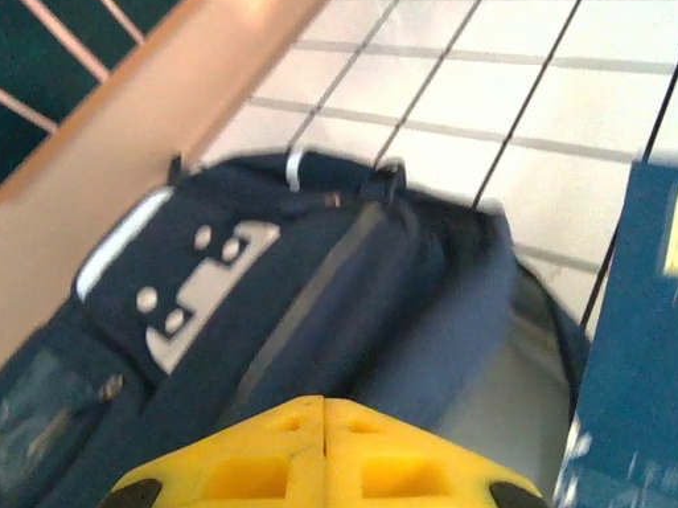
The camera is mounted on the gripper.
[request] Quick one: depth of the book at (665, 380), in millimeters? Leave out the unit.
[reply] 175
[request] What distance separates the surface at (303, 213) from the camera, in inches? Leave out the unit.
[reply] 14
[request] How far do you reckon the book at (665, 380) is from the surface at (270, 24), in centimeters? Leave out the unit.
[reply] 59
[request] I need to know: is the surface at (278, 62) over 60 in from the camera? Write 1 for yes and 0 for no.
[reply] 0
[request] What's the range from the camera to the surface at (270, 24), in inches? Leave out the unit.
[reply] 25
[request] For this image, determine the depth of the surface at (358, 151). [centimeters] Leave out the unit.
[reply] 48
